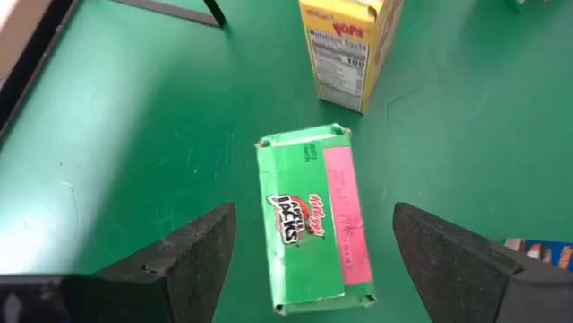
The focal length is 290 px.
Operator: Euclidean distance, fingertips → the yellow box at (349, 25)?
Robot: 9.8 centimeters.
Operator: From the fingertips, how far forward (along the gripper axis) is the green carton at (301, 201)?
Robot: 1.7 centimeters.
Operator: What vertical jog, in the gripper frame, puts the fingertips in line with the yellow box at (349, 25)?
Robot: Up 7.1 centimeters.
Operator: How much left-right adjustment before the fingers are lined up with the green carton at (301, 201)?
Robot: Left 0.5 centimeters.
